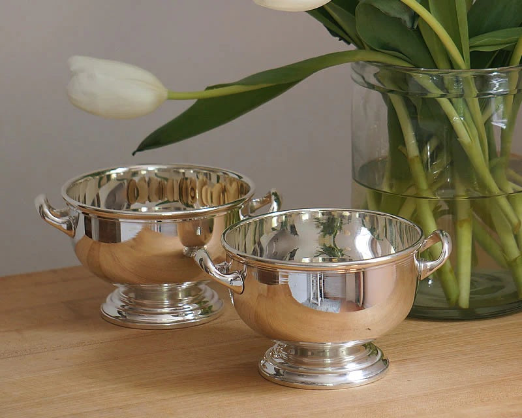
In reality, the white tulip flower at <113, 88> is 0.035 m wide.
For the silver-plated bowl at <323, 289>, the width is 0.130 m.
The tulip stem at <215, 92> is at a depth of 0.836 m.
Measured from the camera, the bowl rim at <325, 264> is 0.730 m away.
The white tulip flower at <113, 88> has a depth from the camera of 0.789 m.
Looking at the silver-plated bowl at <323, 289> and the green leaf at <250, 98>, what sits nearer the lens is the silver-plated bowl.
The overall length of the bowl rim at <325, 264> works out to 0.114 m.
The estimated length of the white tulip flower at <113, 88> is 0.060 m.
